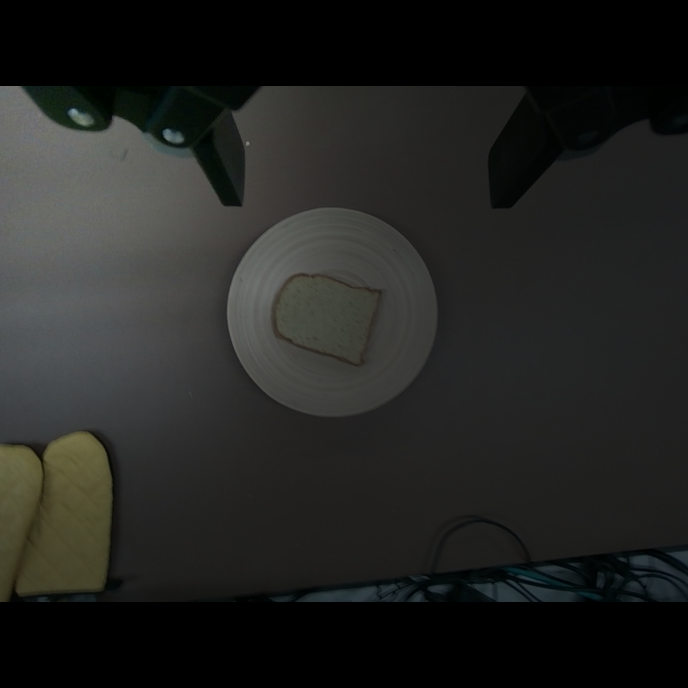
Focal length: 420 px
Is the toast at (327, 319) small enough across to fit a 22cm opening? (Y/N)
Y
